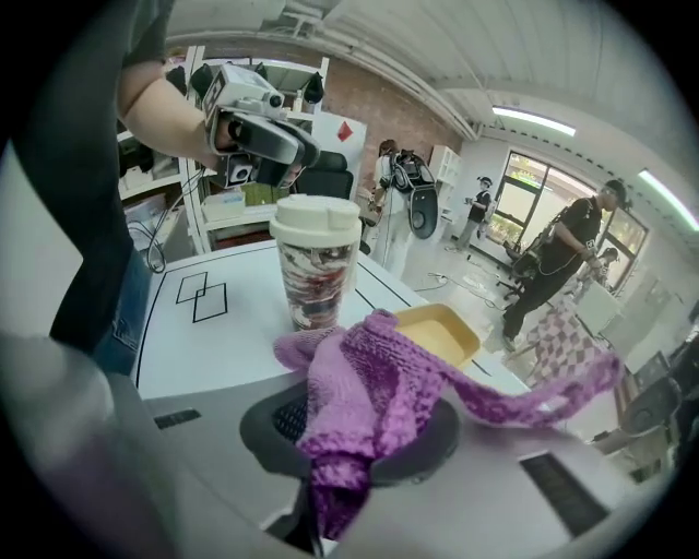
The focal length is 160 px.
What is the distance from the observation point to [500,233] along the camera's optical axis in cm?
326.5

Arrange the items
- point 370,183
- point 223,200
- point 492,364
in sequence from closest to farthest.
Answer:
point 492,364 → point 223,200 → point 370,183

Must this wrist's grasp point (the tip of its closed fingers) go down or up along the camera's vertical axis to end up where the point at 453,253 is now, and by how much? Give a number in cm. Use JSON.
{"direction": "up", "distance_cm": 73.0}

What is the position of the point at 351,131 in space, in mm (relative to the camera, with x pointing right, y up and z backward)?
(8, 1590, -1350)

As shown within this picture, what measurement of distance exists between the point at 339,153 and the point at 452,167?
3395mm

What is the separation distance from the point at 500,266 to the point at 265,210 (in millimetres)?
4779

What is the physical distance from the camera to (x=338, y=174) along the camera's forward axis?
1446mm

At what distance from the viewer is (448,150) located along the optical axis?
8.663 feet

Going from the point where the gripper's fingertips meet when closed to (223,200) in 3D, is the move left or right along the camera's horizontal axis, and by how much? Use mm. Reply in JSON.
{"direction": "left", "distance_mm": 1053}

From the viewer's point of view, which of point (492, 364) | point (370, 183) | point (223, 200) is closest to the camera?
point (492, 364)

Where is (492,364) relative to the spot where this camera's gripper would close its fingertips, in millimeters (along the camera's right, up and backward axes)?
(287, -104, -142)

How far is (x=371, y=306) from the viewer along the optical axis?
1.211ft

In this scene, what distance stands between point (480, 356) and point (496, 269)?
407.9 cm

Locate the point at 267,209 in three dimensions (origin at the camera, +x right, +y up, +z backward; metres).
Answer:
(-0.853, 0.777, -1.503)

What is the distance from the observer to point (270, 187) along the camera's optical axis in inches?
58.54

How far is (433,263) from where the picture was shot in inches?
104.86

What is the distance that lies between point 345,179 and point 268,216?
2.809 ft

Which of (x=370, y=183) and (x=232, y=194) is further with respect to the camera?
(x=370, y=183)

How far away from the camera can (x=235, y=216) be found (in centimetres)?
125.2

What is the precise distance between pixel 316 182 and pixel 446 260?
104.25 inches

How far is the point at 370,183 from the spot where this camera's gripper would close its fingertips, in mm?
3165

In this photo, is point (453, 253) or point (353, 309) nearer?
point (353, 309)

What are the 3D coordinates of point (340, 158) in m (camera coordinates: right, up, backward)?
(-0.099, 1.221, -1.372)

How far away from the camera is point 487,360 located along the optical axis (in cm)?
25.5

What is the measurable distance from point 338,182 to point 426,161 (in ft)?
9.394

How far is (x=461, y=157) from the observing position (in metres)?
3.304
